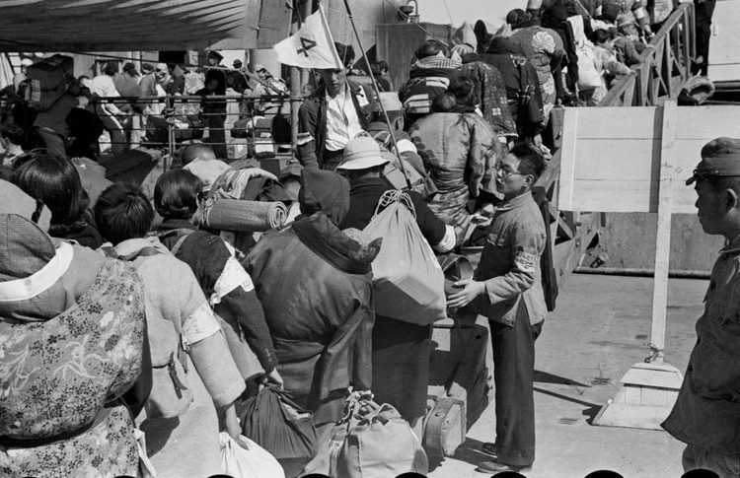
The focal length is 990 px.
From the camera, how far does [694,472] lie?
10.8ft

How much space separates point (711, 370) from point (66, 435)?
2.30 metres

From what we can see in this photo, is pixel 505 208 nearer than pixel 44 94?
Yes

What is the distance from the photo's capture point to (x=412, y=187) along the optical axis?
719cm

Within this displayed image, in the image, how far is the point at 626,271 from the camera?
12.8m

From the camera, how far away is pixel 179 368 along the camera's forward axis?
12.8 feet

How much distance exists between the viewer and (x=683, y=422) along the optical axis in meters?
3.80

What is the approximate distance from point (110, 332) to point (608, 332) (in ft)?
24.6

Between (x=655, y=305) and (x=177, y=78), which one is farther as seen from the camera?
(x=177, y=78)

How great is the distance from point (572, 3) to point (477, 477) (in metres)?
8.56

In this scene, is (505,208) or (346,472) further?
(505,208)

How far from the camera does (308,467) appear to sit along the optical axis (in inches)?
193

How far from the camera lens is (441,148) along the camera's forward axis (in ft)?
26.8

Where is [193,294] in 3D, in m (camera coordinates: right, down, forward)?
(-0.69, 0.22, 3.90)

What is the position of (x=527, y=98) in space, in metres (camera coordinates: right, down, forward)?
(1.61, -1.44, 10.12)

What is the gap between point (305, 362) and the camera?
5.04m

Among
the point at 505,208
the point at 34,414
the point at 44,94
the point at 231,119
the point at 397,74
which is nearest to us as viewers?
the point at 34,414

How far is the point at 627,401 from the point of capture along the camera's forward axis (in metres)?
7.11

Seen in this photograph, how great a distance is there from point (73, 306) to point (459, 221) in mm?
5468

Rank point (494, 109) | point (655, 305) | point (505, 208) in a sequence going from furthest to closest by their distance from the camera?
point (494, 109) → point (655, 305) → point (505, 208)

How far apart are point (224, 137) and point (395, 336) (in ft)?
27.6

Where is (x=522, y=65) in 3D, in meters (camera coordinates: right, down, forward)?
(1.55, -1.77, 10.09)

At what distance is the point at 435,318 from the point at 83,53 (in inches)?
212
